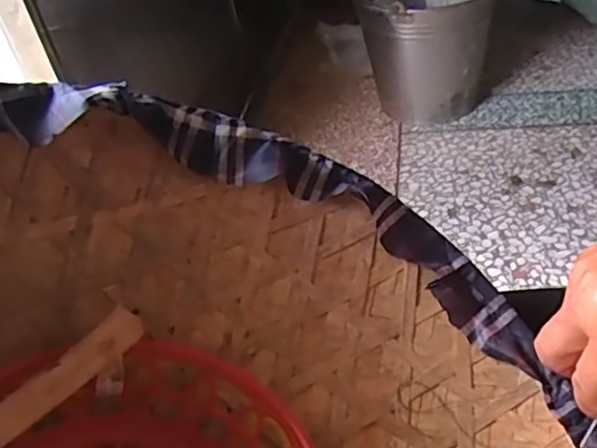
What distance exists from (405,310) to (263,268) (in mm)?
92

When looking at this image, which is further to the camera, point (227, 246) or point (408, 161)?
point (408, 161)

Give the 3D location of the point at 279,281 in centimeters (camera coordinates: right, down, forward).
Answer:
(-1.1, 3.6, 38.6)

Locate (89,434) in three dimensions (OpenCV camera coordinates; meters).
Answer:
(-0.110, 0.112, 0.343)

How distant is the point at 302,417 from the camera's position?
1.194ft

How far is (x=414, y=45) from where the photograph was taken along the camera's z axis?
3.920ft

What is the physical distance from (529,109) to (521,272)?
522 mm

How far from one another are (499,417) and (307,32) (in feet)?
4.492

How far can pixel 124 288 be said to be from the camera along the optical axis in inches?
14.58

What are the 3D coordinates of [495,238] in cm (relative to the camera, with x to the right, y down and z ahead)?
(34.2, 2.5, 103.3)

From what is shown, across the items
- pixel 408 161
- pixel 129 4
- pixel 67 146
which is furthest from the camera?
pixel 129 4

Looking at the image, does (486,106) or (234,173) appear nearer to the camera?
(234,173)

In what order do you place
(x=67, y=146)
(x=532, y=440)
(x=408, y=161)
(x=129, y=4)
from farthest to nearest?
(x=129, y=4)
(x=408, y=161)
(x=67, y=146)
(x=532, y=440)

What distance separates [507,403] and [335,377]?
3.94 inches

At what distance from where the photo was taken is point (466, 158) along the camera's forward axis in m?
1.221

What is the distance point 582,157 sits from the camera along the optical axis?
45.77 inches

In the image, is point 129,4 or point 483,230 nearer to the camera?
point 483,230

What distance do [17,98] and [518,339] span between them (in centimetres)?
31.1

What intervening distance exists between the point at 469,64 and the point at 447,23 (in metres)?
0.129

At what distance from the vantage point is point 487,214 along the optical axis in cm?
108.7

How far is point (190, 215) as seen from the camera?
0.389 metres

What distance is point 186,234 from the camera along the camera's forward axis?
387 millimetres

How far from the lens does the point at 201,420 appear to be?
1.178 ft
